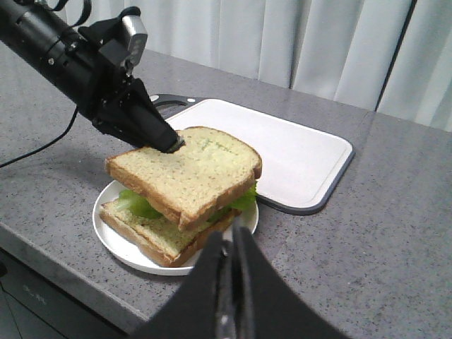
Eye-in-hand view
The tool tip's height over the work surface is 19.1 cm.
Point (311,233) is 0.0 cm above the work surface.
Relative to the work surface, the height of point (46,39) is 18.4 cm.
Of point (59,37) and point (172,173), point (172,173) is lower.
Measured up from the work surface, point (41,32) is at 18.9 cm.
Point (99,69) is 17.1 cm above the work surface.
